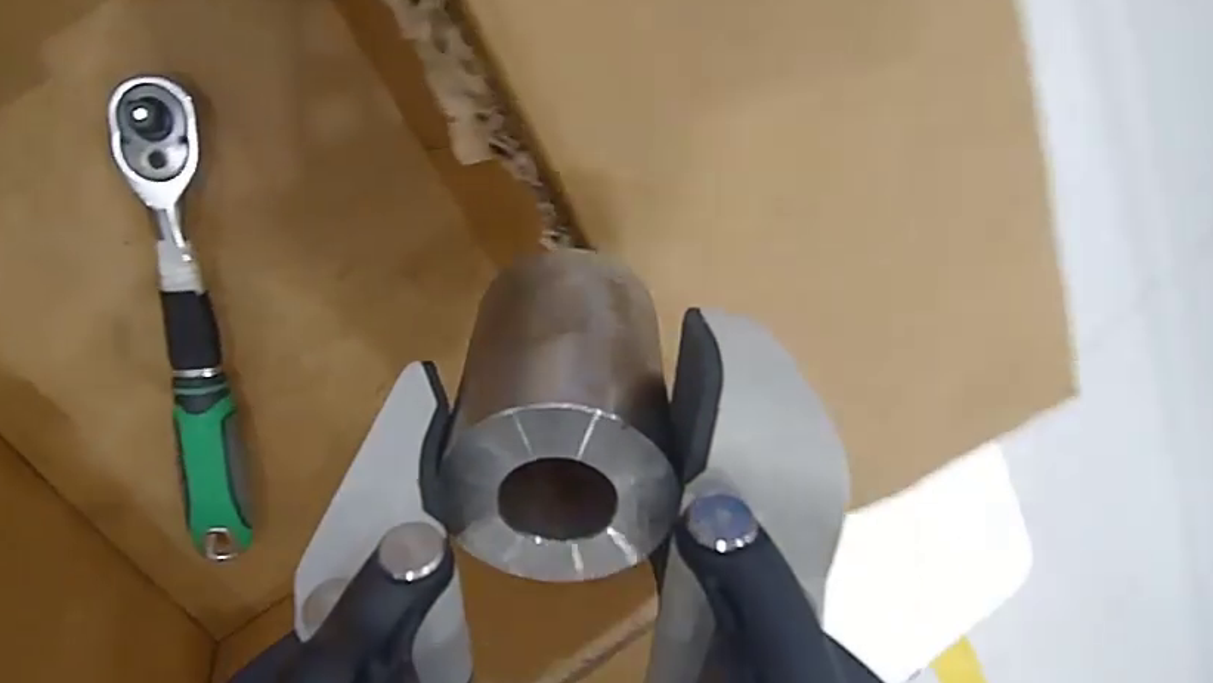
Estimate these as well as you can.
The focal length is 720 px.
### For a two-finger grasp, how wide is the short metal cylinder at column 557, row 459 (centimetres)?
about 3.3 centimetres

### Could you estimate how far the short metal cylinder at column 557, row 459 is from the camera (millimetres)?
about 114 millimetres

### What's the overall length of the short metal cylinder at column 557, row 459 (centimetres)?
about 5.6 centimetres

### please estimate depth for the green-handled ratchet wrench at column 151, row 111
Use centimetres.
about 25.5 centimetres

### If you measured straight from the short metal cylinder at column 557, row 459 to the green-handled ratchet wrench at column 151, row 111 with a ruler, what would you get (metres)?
about 0.234 metres

